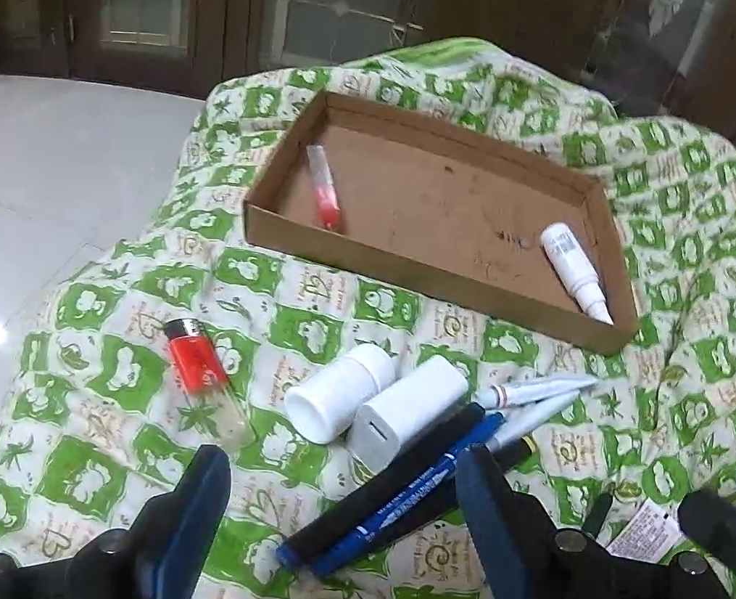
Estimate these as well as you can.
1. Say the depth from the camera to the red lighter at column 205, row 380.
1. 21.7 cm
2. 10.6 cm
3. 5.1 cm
1
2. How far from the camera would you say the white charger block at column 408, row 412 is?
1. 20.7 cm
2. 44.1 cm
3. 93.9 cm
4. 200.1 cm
1
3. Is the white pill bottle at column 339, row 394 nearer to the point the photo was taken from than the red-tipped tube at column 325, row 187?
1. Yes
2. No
1
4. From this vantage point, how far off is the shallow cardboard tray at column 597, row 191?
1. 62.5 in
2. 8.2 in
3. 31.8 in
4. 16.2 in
4
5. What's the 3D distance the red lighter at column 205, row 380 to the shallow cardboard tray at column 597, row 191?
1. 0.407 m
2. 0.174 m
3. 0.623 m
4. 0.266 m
1
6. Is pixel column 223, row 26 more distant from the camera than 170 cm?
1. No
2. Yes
1
